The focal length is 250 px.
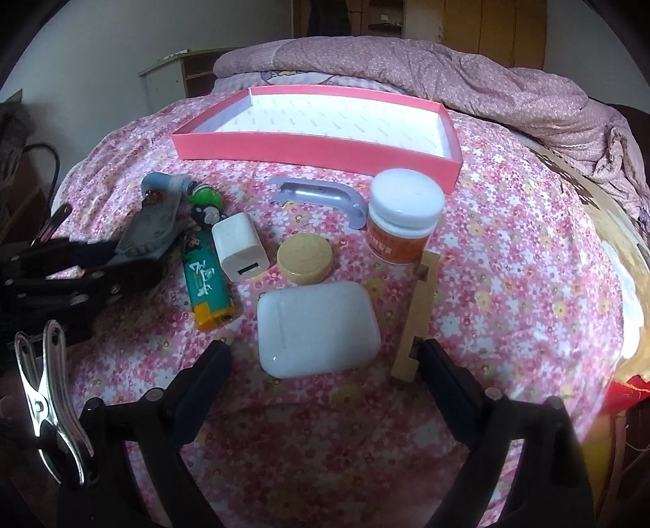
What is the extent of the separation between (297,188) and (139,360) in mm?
157

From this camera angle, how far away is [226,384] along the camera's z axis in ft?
0.348

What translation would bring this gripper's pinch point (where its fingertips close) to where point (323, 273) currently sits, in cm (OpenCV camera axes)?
(-0.2, -3.6, 0.7)

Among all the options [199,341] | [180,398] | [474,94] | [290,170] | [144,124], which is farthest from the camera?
[474,94]

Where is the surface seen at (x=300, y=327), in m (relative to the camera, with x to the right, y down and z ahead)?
(-0.011, 0.024, 0.107)

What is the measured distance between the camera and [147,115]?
1.072 m

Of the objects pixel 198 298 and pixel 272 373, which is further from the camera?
pixel 198 298

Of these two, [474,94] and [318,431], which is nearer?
[318,431]

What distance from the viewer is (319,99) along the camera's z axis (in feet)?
0.916

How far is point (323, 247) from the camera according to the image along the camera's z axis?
141 millimetres

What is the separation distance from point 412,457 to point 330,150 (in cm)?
20.6

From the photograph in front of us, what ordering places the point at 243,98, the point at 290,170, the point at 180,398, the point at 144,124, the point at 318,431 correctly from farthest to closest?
the point at 144,124 > the point at 243,98 > the point at 290,170 > the point at 318,431 > the point at 180,398

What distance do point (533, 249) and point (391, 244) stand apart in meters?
0.127

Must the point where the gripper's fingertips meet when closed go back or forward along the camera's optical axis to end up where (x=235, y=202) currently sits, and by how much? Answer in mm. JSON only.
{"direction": "forward", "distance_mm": 49}

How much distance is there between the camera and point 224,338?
0.121 metres

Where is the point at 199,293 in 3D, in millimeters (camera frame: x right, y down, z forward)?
(-69, 11, 125)

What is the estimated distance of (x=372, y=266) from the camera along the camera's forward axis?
145 millimetres

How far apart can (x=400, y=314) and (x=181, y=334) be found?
0.398 ft

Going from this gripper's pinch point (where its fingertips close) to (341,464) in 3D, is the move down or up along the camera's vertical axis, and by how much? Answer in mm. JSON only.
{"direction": "down", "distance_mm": 46}

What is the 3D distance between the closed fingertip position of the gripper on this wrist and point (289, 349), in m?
0.032

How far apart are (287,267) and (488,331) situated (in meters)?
0.120

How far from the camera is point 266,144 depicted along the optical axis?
0.192 m

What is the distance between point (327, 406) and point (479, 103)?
0.764m

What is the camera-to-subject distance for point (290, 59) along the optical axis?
59.0 cm

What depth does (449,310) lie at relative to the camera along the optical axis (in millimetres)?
127

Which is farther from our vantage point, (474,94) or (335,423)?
(474,94)

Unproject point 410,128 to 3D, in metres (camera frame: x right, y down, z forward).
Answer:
(0.102, -0.174, 0.253)
